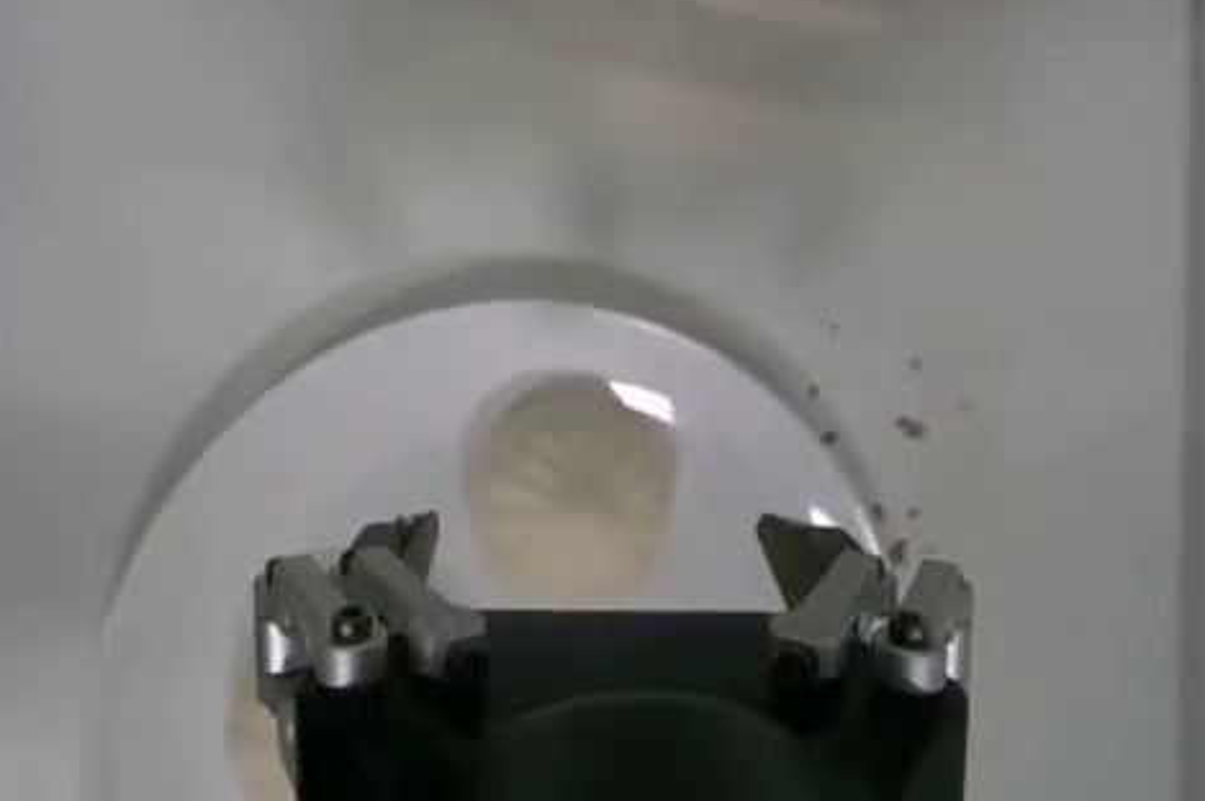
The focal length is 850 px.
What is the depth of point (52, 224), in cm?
33.0
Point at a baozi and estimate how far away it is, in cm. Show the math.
Pixel: (571, 471)
Opposite edges: (463, 485), (674, 485)
Size in pixels = 674 - 463 = 211 px
Actual size ≈ 8.7 cm
Depth = focal length * actual size / size in pixels = 850 * 8.7 / 211 = 35.0 cm
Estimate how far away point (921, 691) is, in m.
0.146
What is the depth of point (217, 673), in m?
0.313
